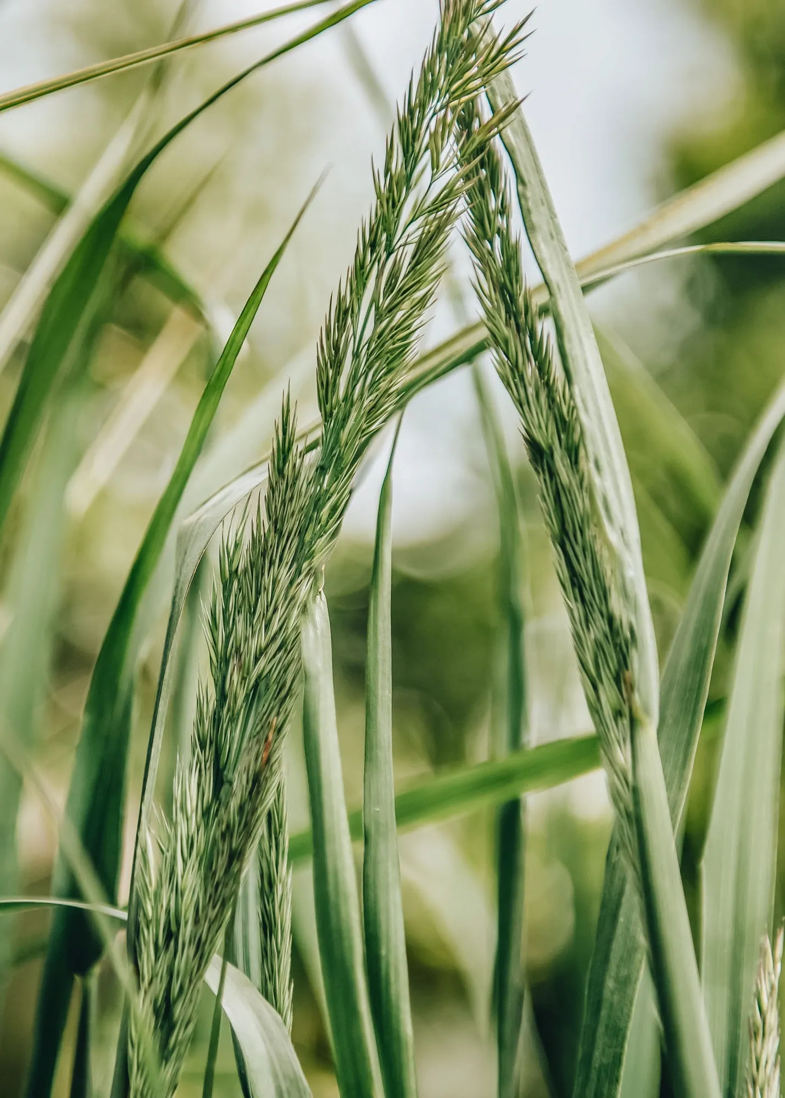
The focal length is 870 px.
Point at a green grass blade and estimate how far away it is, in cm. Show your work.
Pixel: (585, 384)
Edges: (506, 72), (655, 722)
Size in the image = √((655 − 506)² + (722 − 72)²) = 667 px
Physical size ≈ 12.5 cm
Distance from the camera = focal length × physical size ÷ size in the image = 870 × 12.5 ÷ 667 = 16.3 cm
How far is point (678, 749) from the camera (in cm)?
21.0
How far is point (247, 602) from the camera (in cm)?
16.3
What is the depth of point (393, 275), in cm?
15.9
